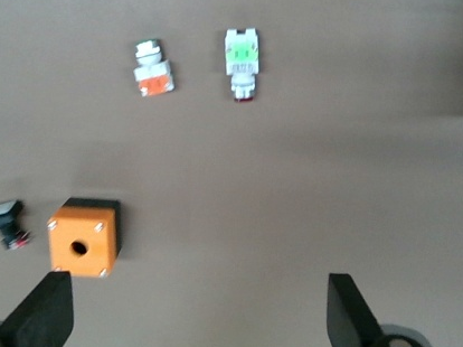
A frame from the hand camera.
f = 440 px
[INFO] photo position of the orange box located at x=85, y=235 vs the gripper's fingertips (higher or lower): higher
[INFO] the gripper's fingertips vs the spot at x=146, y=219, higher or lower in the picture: lower
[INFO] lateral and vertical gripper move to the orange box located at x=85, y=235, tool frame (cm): left: 16.3 and down: 9.3
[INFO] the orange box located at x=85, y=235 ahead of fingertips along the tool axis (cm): 35.4
